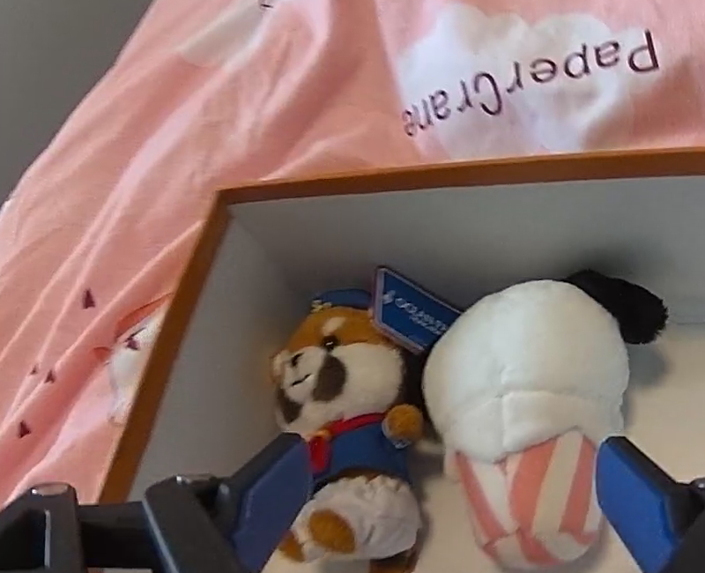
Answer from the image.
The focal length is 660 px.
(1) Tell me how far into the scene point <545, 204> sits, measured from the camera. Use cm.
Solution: 23.8 centimetres
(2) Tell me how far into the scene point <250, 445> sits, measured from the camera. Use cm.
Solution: 31.3 centimetres
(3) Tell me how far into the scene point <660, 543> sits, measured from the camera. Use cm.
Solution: 9.1 centimetres
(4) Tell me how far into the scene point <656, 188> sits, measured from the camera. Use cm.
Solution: 21.2 centimetres
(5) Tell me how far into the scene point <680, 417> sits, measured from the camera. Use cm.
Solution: 25.9 centimetres
